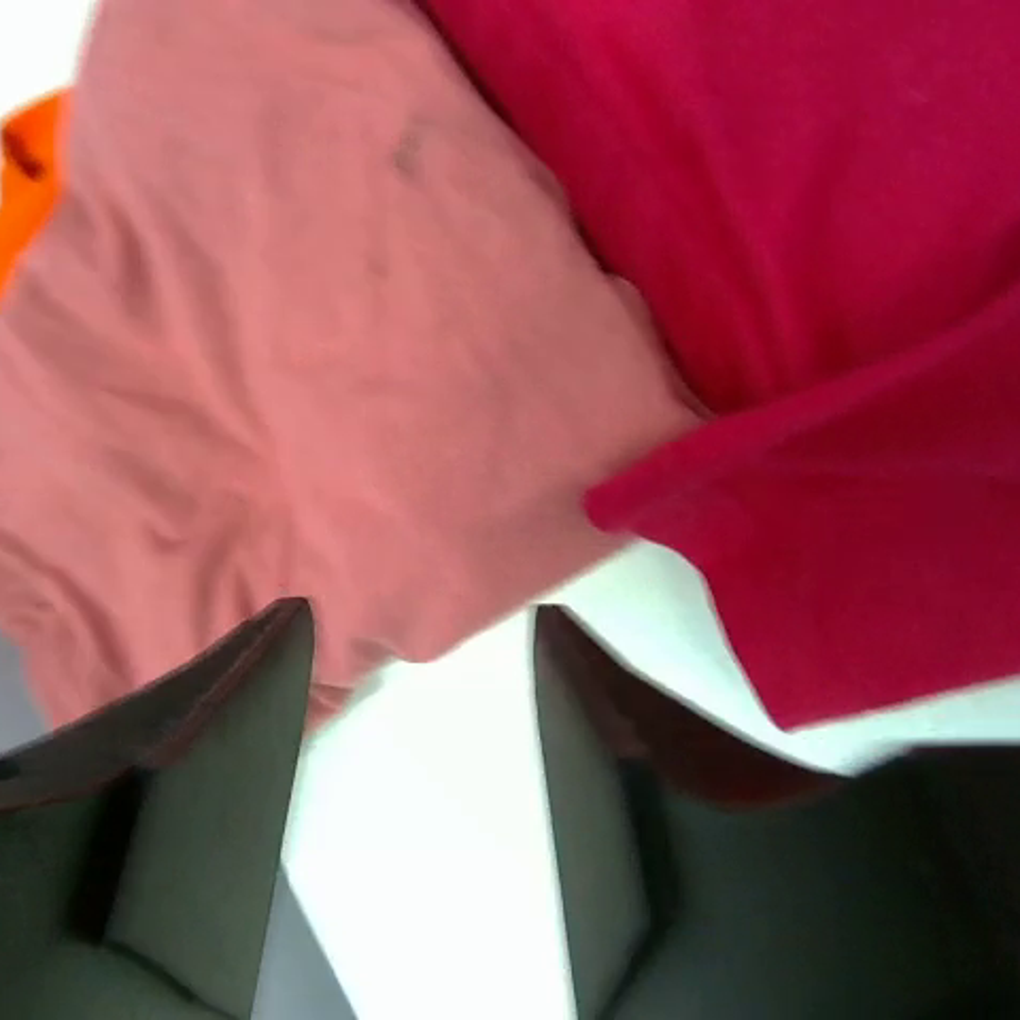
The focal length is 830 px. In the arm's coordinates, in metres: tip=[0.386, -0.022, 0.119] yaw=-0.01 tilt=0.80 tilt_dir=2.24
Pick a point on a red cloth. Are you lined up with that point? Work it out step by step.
Red cloth: pixel (865, 202)
Spot straight below the gripper: (573, 531)
Error right in the picture ≈ 0.051 m
Error up in the picture ≈ 0.075 m
Picture right, in the arm's axes = (cos(yaw), sin(yaw)) = (cos(-0.01), sin(-0.01)) = (1.000, -0.010)
Picture up, in the arm's axes = (-sin(yaw), cos(yaw)) = (0.010, 1.000)
Move = error right · picture right + error up · picture up = 0.051 · (1.000, -0.010) + 0.075 · (0.010, 1.000) = (0.052, 0.074) m
Target = tip + move = (0.386, -0.022) + (0.052, 0.074) = (0.438, 0.052) m
Length of the move = √(0.052² + 0.074²) = 0.090 m
Lined up (within 0.02 m)? 0.090 ≥ 0.02, so no
